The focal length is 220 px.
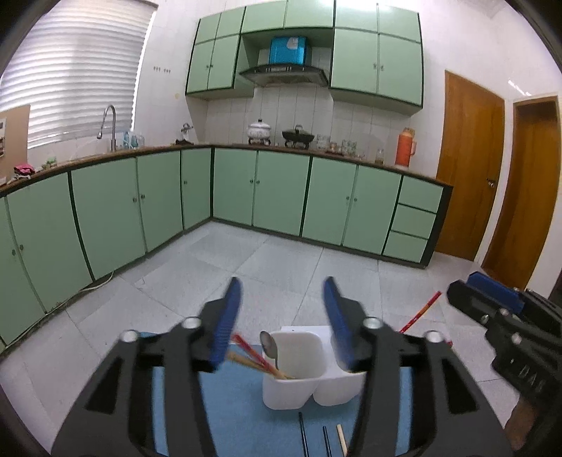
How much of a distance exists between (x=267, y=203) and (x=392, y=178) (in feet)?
3.564

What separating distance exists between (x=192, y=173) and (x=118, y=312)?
1.277 m

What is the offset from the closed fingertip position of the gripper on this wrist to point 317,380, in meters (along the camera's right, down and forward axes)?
(0.037, 0.123, 0.056)

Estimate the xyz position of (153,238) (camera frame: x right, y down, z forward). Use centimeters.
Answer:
(-96.1, 5.9, 140.8)

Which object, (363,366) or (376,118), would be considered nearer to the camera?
(363,366)

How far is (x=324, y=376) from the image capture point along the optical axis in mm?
190

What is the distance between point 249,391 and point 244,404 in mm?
25

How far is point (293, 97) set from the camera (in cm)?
199.5

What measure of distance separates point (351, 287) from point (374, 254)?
531 mm

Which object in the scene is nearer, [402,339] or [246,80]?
[402,339]

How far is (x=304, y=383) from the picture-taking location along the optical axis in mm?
187

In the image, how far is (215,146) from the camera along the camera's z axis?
1.873 meters

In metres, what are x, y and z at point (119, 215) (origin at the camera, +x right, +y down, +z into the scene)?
(-1.027, -0.094, 1.076)

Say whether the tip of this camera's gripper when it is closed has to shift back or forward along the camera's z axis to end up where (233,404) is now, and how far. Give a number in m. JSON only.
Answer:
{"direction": "forward", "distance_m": 0.106}

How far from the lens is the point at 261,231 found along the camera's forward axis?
205.1 centimetres

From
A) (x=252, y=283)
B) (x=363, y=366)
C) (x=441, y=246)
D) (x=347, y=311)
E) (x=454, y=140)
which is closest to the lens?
(x=363, y=366)

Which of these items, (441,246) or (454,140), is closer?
(454,140)

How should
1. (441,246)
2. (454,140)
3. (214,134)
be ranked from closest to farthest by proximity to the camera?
(454,140) → (441,246) → (214,134)

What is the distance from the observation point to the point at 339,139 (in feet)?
6.578

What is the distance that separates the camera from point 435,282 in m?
1.466

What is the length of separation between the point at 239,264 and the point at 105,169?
1.110m

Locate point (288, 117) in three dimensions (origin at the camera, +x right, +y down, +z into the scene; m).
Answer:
(0.065, -1.202, 2.087)

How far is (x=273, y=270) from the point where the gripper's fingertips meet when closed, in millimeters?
1381

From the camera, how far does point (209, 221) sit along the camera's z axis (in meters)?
2.173

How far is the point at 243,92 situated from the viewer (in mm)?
1932

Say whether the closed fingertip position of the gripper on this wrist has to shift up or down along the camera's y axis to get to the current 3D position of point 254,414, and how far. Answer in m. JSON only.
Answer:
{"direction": "down", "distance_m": 0.230}

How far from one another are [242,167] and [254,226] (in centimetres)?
55.8
